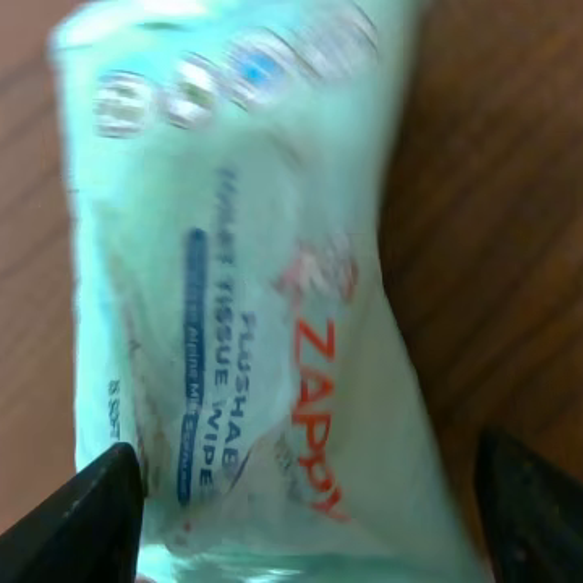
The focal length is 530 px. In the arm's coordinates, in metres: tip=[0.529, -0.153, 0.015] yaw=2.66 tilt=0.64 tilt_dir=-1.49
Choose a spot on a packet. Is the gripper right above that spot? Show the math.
Packet: at (232, 97)
Going straight down, the gripper lands at: (293, 482)
Error right in the picture ≈ -0.010 m
Error up in the picture ≈ 0.070 m
Picture right, in the arm's axes = (cos(yaw), sin(yaw)) = (cos(2.66), sin(2.66)) = (-0.886, 0.463)
Picture up, in the arm's axes = (-sin(yaw), cos(yaw)) = (-0.463, -0.886)
Move = error right × picture right + error up × picture up = -0.010 × (-0.886, 0.463) + 0.070 × (-0.463, -0.886) = (-0.024, -0.067) m
New position = tip + move = (0.529, -0.153) + (-0.024, -0.067) = (0.505, -0.220) m
Length of the move = √((-0.024)² + (-0.067)²) = 0.071 m
Lined up (within 0.02 m)? 0.071 ≥ 0.02, so no
